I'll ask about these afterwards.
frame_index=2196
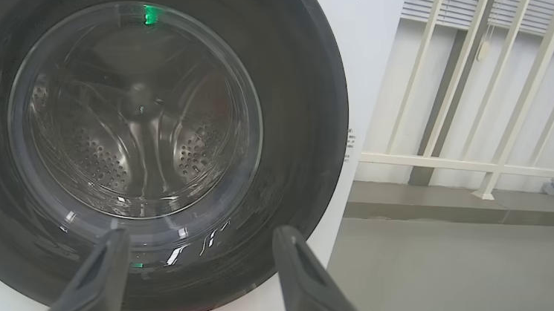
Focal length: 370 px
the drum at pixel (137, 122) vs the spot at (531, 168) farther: The spot at (531, 168)
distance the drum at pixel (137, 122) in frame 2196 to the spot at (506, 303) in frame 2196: 113.5 cm
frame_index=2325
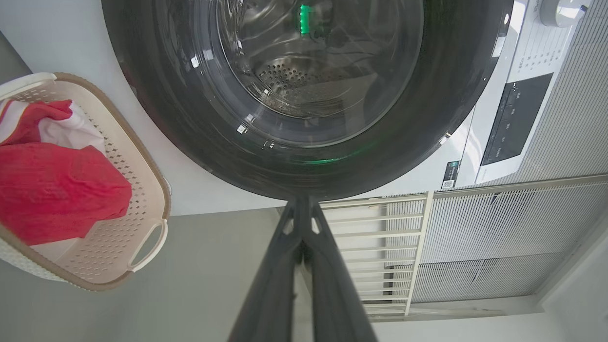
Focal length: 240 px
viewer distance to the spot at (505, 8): 22.8 cm
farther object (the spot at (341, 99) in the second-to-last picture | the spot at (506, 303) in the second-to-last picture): The spot at (506, 303) in the second-to-last picture
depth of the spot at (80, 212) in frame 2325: 31.5 cm
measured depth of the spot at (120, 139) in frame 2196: 44.5 cm
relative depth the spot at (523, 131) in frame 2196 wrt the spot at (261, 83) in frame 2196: 126.4 cm
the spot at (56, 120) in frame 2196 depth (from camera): 40.6 cm
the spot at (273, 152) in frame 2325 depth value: 40.0 cm
